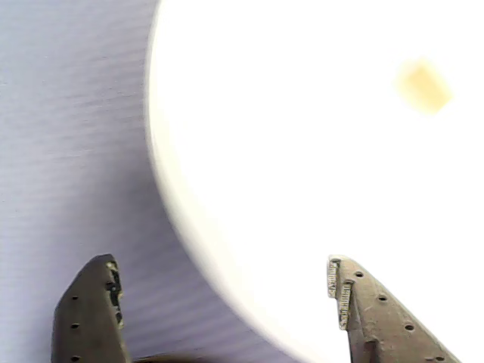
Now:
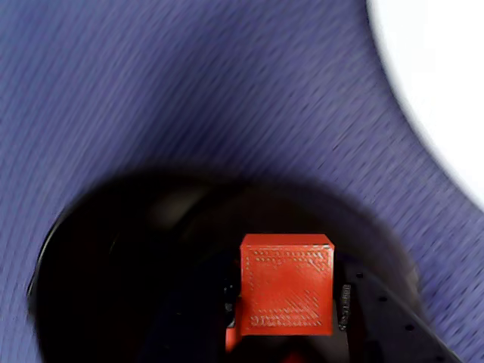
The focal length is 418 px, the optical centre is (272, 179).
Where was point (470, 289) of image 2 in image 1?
out of view
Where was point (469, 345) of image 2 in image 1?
out of view
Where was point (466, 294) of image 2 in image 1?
out of view
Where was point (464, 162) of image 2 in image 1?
[288, 317]
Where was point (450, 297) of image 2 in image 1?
out of view
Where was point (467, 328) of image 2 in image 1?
out of view
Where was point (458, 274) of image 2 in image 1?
out of view
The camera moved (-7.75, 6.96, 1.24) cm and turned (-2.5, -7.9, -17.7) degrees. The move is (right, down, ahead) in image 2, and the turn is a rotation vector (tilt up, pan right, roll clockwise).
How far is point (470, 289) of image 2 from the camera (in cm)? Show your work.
In image 1: out of view, so can't triangulate
Depth ≈ 18.8 cm
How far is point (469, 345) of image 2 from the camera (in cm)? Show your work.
In image 1: out of view, so can't triangulate
Depth ≈ 18.8 cm
